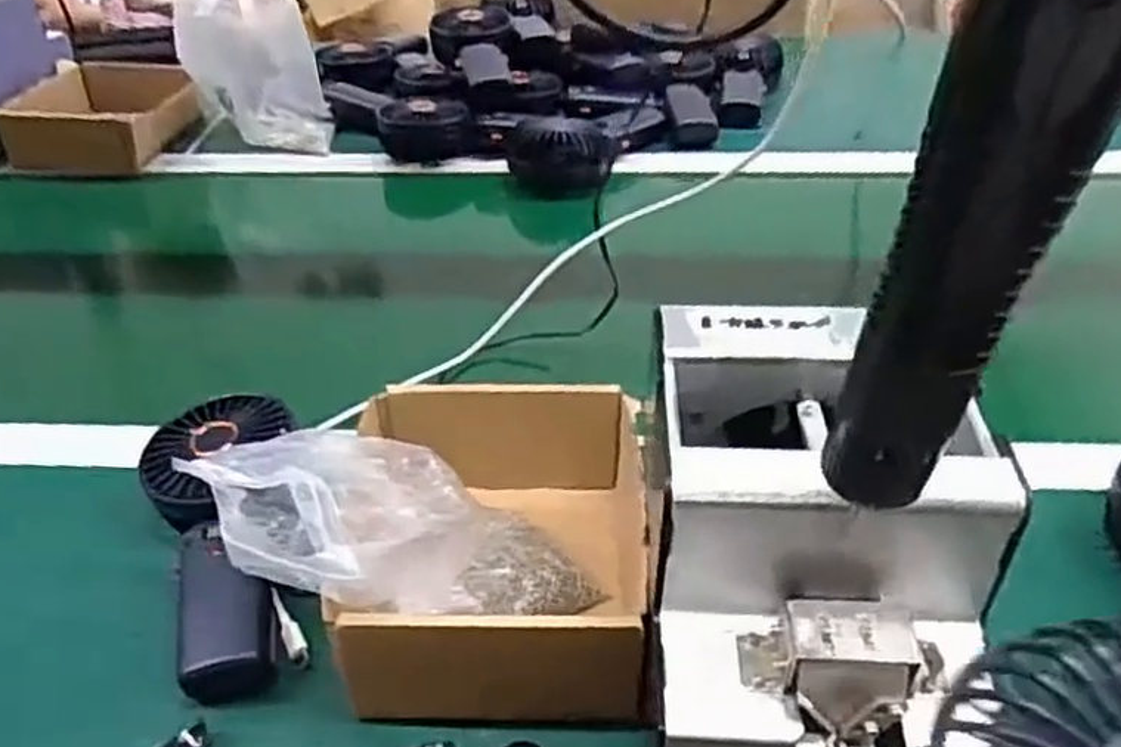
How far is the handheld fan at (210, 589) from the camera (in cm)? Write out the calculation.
Opposite edges: (224, 394), (202, 705)
True size ≈ 16.1 cm
Apparent size = sqrt((224 - 202)^2 + (705 - 394)^2) = 312 px
Focal length ≈ 990 px
Distance = focal length * true size / apparent size = 990 * 16.1 / 312 = 51.1 cm
